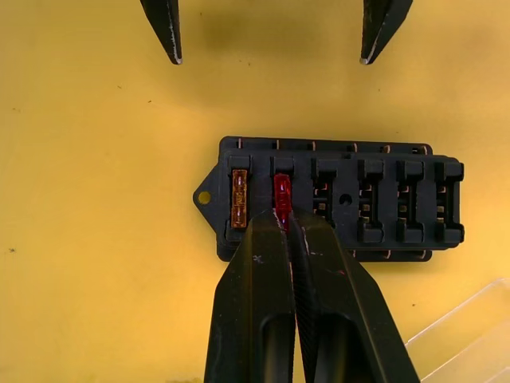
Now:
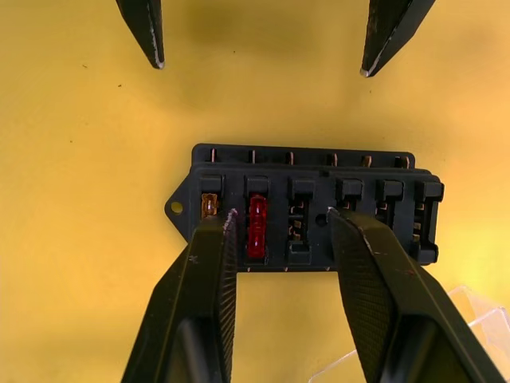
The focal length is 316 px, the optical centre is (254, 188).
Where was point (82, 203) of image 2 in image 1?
[113, 198]
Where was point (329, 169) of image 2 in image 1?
[350, 153]
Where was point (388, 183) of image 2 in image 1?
[408, 162]
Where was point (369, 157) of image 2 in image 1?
[387, 146]
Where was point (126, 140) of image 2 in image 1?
[154, 139]
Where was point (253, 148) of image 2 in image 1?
[276, 139]
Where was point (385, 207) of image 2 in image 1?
[407, 190]
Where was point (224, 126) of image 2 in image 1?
[244, 124]
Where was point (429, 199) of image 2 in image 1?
[449, 179]
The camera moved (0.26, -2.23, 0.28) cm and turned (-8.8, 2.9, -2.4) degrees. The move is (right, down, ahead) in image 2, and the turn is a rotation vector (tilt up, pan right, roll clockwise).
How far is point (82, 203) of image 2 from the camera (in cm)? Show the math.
In image 1: (113, 198)
Lens distortion: small
Corrected for the turn = (113, 198) rotated by (8.8, -2.9, 2.4) degrees = (93, 142)
Shift in y = 142 - 203 = -61 px
Pixels from centre = 142 - 188 = -46 px
Depth = (focal length · move down - pixels from centre · move ahead) / shift = (316 · (-2.23) - (-46) · 0.28) / (-61) = (-704.68 - (-12.88)) / (-61) = -691.8 / (-61) = 11.3 cm
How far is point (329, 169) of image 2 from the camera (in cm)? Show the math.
In image 1: (350, 153)
Lens distortion: small
Corrected for the turn = (350, 153) rotated by (8.8, -2.9, 2.4) degrees = (338, 107)
Shift in y = 107 - 169 = -62 px
Pixels from centre = 107 - 188 = -81 px
Depth = (focal length · move down - pixels from centre · move ahead) / shift = (316 · (-2.23) - (-81) · 0.28) / (-62) = (-704.68 - (-22.68)) / (-62) = -682 / (-62) = 11.0 cm
